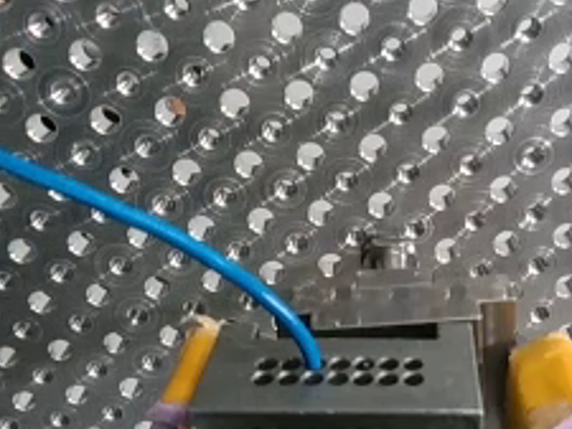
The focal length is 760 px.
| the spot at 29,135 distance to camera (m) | 0.255 |
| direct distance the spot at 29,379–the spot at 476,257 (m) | 0.168 |
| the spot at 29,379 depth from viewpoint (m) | 0.290 |
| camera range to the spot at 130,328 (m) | 0.278 |
